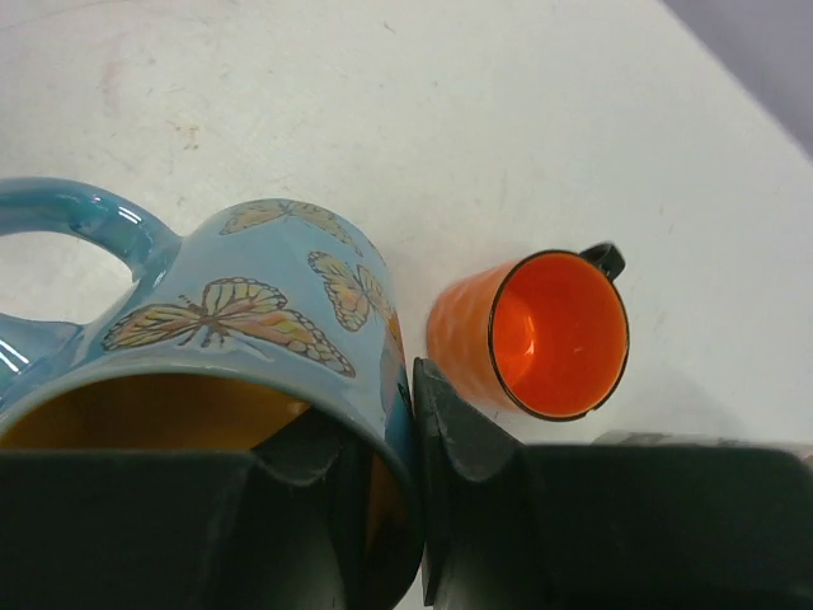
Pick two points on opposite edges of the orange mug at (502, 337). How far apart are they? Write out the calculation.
Physical size ≈ 11.6 cm
Edges: (427, 342), (628, 329)
Apparent size = √((628 - 427)² + (342 - 329)²) = 201 px
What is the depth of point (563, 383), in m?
0.299
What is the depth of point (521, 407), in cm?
24.9
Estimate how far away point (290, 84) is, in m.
0.305
